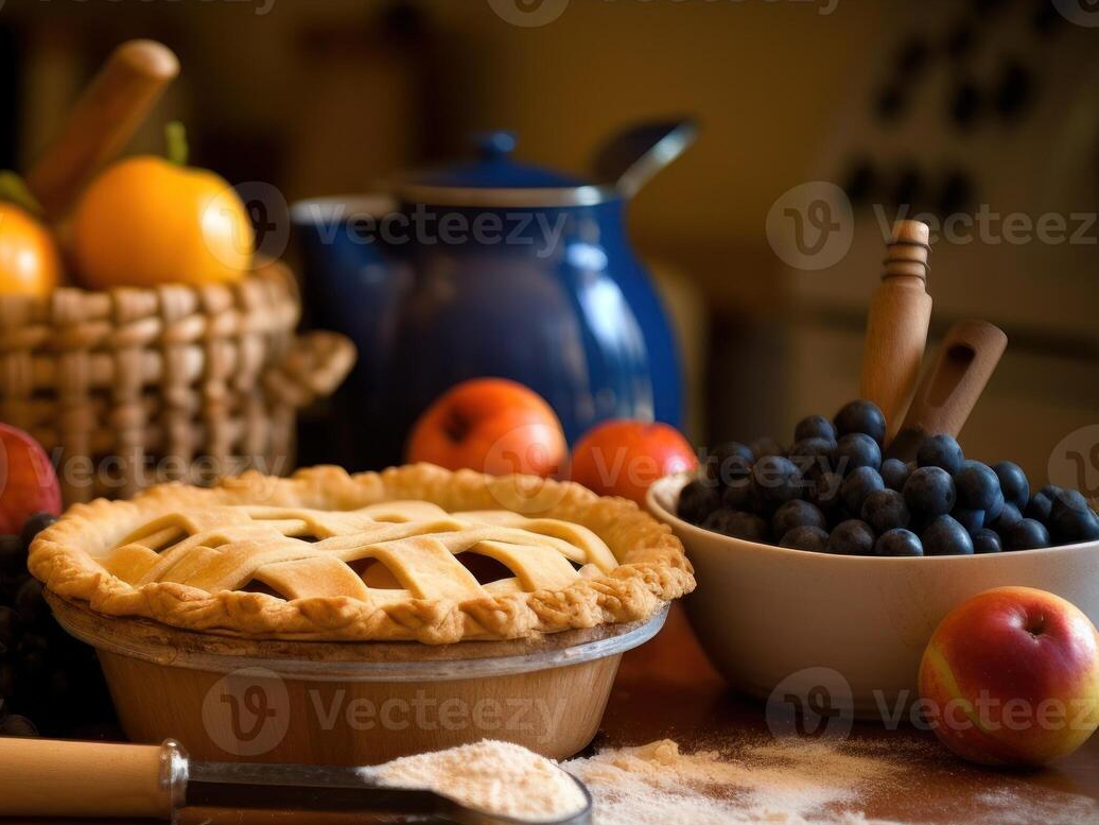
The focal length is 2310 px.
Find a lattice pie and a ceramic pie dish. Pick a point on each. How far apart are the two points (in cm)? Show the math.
Lattice pie: pixel (365, 554), depth ~ 77.8 cm
Ceramic pie dish: pixel (360, 611), depth ~ 71.9 cm
Offset in the image plane ~ 1.6 cm
Depth offset = 77.8 - 71.9 = 5.9 cm
Straight-line distance = sqrt(offset in the image plane**2 + depth offset**2) = sqrt(1.6**2 + 5.9**2) = 6.1 cm
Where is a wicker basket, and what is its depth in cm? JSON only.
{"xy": [42, 375], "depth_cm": 99.9}
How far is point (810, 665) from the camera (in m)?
0.810
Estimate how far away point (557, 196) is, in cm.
108.5
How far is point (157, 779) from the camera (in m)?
0.716
